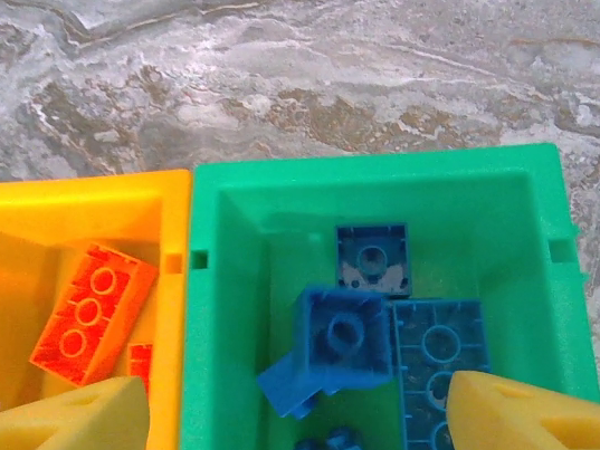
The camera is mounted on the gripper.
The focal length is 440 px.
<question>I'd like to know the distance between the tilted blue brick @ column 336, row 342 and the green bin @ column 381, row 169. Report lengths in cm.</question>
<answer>6.5 centimetres.</answer>
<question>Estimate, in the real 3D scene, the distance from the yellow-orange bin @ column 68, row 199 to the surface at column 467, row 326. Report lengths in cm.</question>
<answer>15.4 centimetres.</answer>
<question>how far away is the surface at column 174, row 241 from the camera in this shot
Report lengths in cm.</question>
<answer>14.9 centimetres.</answer>
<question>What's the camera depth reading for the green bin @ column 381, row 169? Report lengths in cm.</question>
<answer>14.4 centimetres.</answer>
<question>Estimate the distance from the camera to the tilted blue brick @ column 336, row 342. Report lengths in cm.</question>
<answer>15.9 centimetres.</answer>
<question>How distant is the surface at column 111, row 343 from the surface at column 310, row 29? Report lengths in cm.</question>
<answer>20.2 centimetres.</answer>
